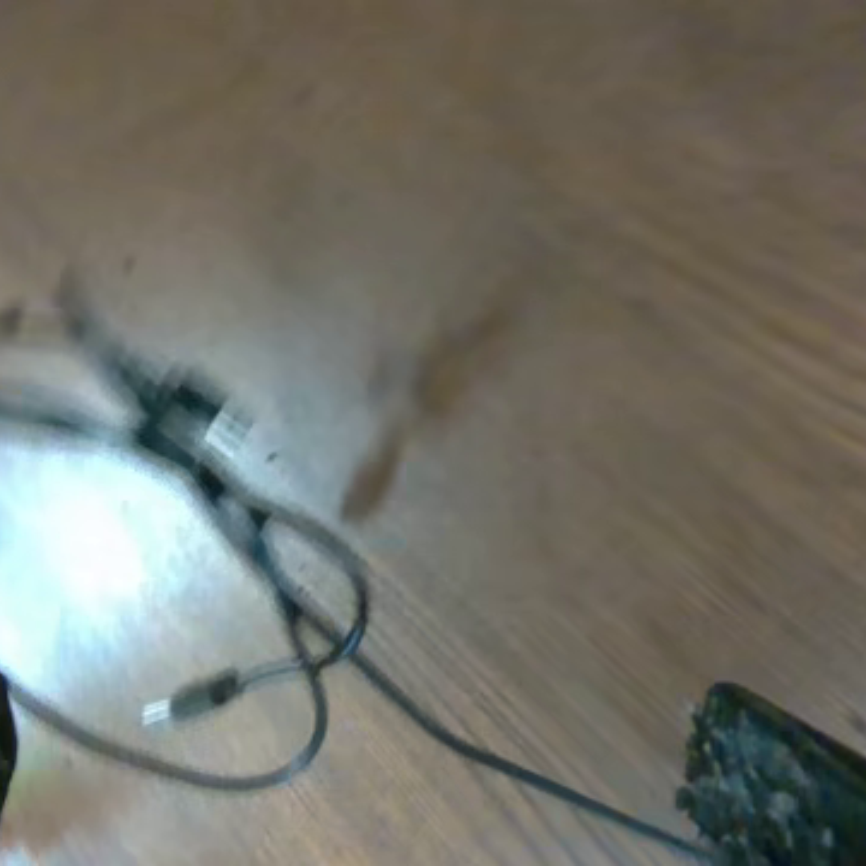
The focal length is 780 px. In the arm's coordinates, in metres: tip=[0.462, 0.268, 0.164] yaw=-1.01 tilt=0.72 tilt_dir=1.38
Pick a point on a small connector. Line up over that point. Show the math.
Small connector: pixel (210, 694)
Where the gripper would land: (665, 566)
Gap right in the picture ≈ -0.193 m
Gap up in the picture ≈ -0.072 m
Picture right, in the arm's axes = (cos(yaw), sin(yaw)) = (cos(-1.01), sin(-1.01)) = (0.532, -0.847)
Picture up, in the arm's axes = (-sin(yaw), cos(yaw)) = (0.847, 0.532)
Move = gap right * picture right + gap up * picture up = -0.193 * (0.532, -0.847) + (-0.072) * (0.847, 0.532) = (-0.164, 0.125) m
New position = tip + move = (0.462, 0.268) + (-0.164, 0.125) = (0.298, 0.393) m
Length of the move = sqrt((-0.164)^2 + 0.125^2) = 0.206 m
Lined up already (within 0.02 m)? 0.206 >= 0.02, so no
